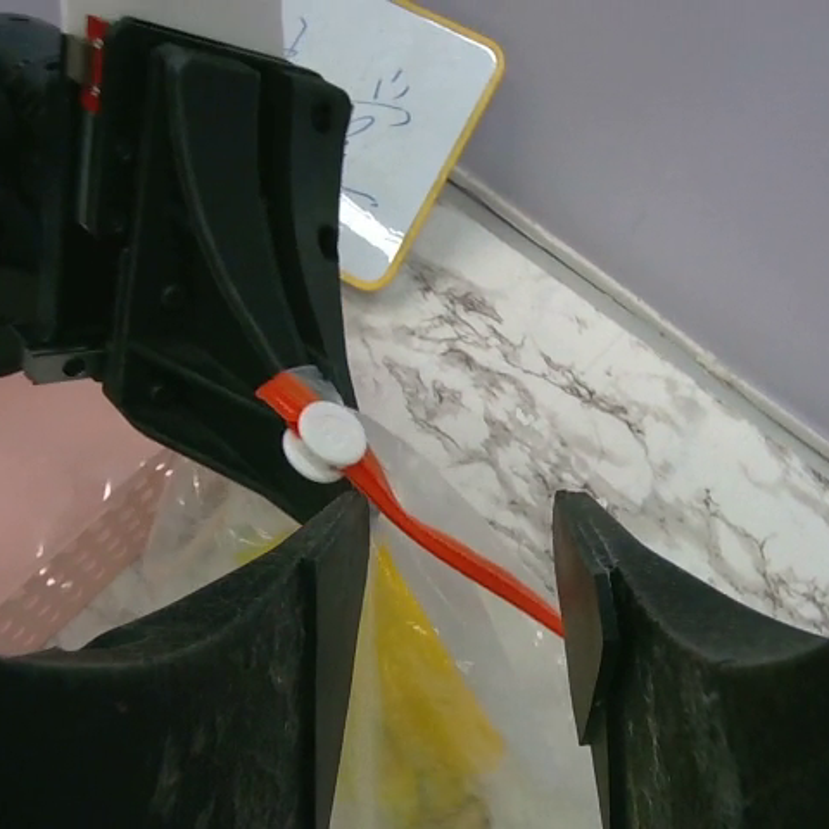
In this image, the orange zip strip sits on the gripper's left.
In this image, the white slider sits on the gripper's left.
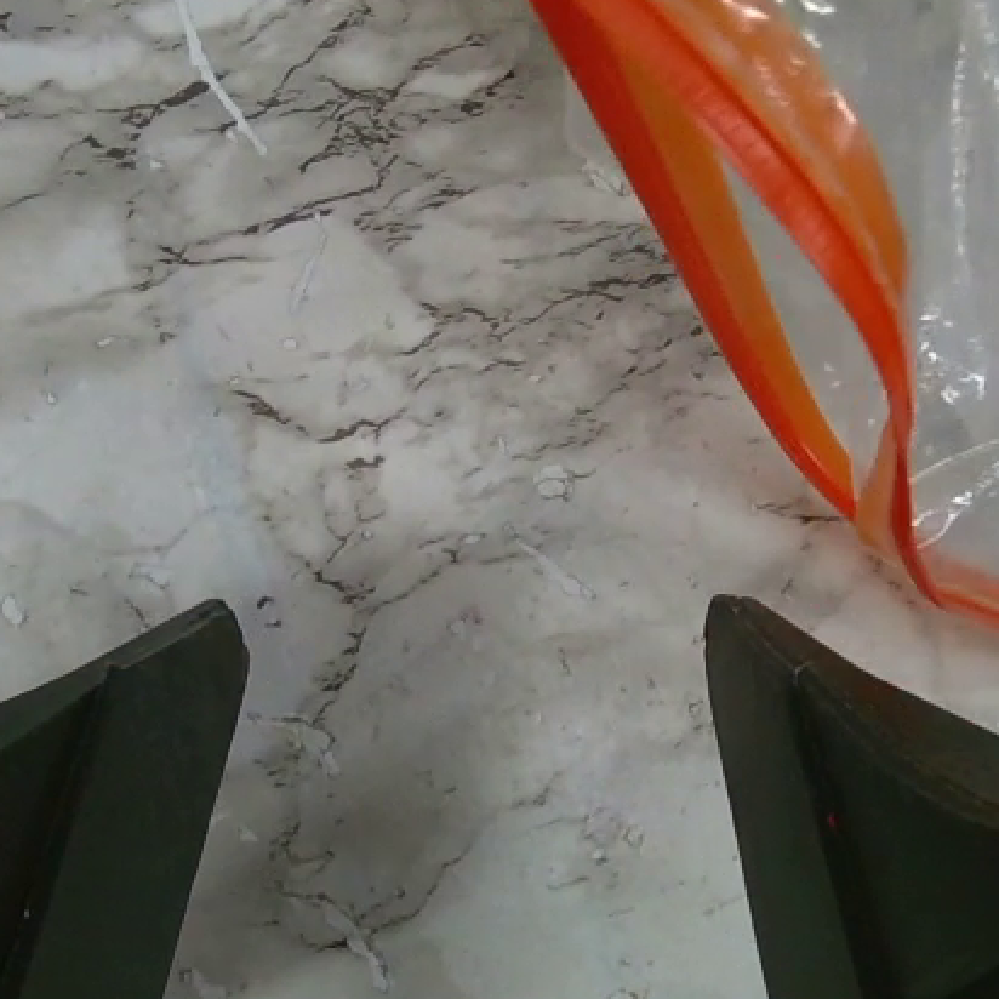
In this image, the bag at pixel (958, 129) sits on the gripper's right.
